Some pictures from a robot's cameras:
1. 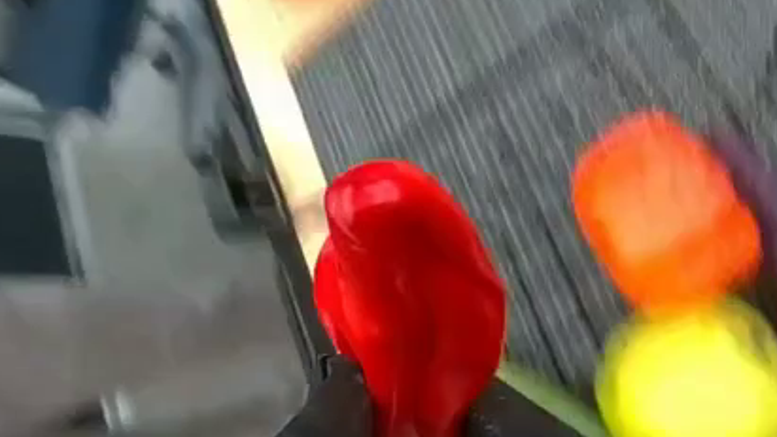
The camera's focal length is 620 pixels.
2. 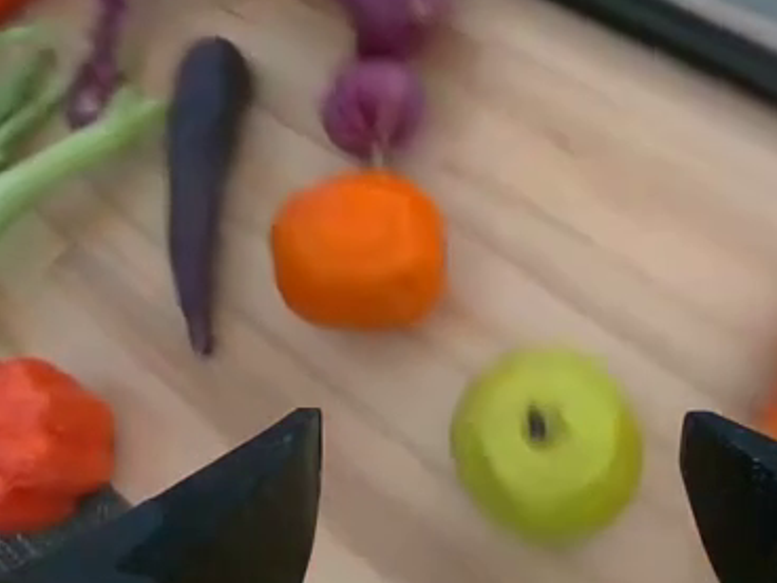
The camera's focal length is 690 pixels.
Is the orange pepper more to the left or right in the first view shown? right
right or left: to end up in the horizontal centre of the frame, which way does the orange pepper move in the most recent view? right
